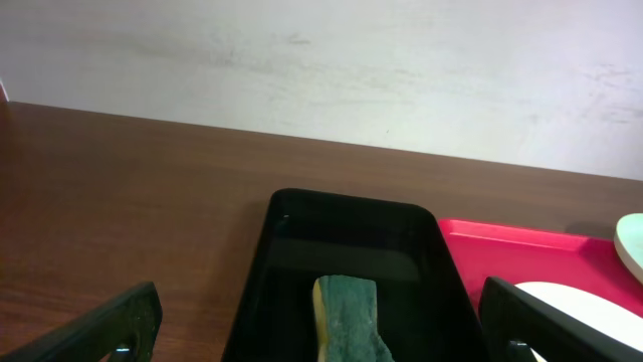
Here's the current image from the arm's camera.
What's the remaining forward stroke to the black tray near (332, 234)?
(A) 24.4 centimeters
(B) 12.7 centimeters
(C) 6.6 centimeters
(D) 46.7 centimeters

(A)

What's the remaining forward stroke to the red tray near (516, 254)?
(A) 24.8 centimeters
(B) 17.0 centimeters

(A)

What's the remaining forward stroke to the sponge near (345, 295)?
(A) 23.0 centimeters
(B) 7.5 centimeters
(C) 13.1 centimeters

(C)

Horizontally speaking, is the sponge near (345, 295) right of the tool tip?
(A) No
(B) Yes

(B)

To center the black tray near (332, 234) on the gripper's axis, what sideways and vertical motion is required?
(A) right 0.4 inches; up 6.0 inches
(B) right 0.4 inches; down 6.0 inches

(B)

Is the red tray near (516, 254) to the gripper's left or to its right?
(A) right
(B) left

(A)

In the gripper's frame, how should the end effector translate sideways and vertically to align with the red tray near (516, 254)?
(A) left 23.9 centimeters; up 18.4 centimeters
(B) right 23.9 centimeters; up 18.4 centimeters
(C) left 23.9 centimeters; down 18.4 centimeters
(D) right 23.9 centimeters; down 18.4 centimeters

(D)

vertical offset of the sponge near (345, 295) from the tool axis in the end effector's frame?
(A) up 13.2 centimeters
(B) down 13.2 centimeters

(B)

